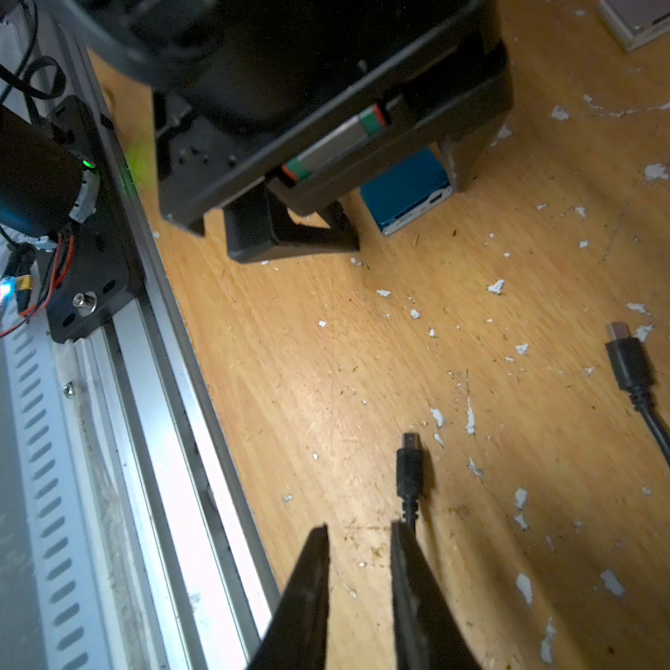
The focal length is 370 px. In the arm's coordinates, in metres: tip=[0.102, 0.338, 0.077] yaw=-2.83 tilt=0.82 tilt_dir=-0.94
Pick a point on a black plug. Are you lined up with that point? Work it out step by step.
Black plug: pixel (411, 454)
Going straight down, the gripper lands at: (351, 545)
Gap right in the picture ~ 0.005 m
Gap up in the picture ~ 0.022 m
Picture right, in the arm's axes = (cos(yaw), sin(yaw)) = (cos(-2.83), sin(-2.83)) = (-0.952, -0.307)
Picture up, in the arm's axes = (-sin(yaw), cos(yaw)) = (0.307, -0.952)
Move = gap right * picture right + gap up * picture up = 0.005 * (-0.952, -0.307) + 0.022 * (0.307, -0.952) = (0.002, -0.022) m
New position = tip + move = (0.102, 0.338) + (0.002, -0.022) = (0.104, 0.316) m
Distance to move = sqrt(0.002**2 + (-0.022)**2) = 0.022 m
Lined up (within 0.02 m)? 0.022 >= 0.02, so no
